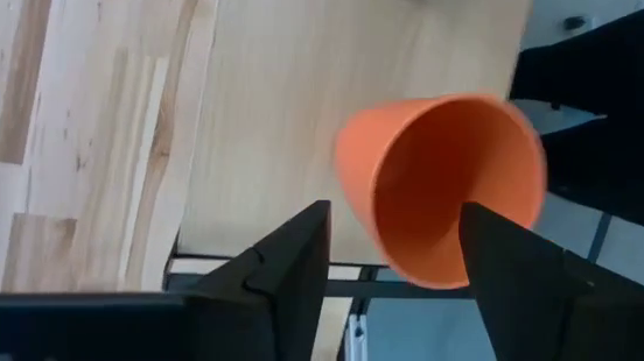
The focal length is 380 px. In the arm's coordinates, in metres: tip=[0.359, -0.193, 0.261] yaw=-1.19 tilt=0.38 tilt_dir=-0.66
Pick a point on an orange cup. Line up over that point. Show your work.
Orange cup: at (436, 153)
Where the gripper would land: (361, 189)
Error right in the image ≈ 0.062 m
Error up in the image ≈ 0.003 m
Image right, in the arm's axes = (cos(yaw), sin(yaw)) = (cos(-1.19), sin(-1.19)) = (0.372, -0.928)
Image up, in the arm's axes = (-sin(yaw), cos(yaw)) = (0.928, 0.372)
Move = error right * image right + error up * image up = 0.062 * (0.372, -0.928) + 0.003 * (0.928, 0.372) = (0.026, -0.056) m
New position = tip + move = (0.359, -0.193) + (0.026, -0.056) = (0.385, -0.249) m
Length of the move = sqrt(0.026^2 + (-0.056)^2) = 0.062 m
Lined up already (within 0.02 m)? 0.062 >= 0.02, so no
